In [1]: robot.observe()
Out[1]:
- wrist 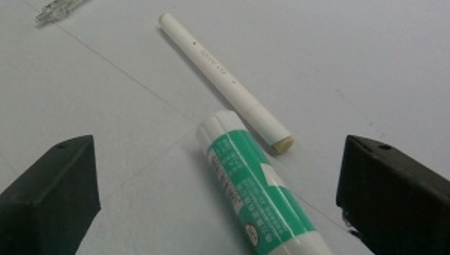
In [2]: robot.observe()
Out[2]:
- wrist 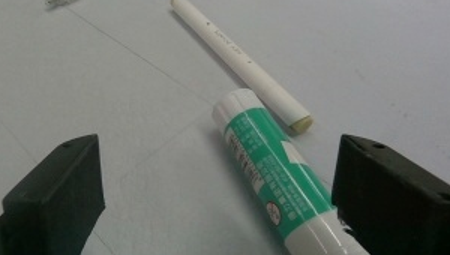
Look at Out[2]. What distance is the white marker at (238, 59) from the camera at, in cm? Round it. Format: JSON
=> {"answer_cm": 20}
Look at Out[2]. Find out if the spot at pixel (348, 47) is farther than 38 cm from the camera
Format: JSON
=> {"answer": false}
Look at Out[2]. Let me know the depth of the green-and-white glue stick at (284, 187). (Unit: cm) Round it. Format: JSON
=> {"answer_cm": 13}
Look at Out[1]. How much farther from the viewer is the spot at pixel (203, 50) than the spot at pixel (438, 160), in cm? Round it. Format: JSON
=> {"answer_cm": 3}
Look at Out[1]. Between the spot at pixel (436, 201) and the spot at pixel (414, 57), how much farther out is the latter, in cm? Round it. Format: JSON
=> {"answer_cm": 19}
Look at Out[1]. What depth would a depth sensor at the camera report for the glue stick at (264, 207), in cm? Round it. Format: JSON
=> {"answer_cm": 14}
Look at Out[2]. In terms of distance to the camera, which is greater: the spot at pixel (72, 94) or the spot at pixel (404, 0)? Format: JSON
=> {"answer": "spot at pixel (404, 0)"}
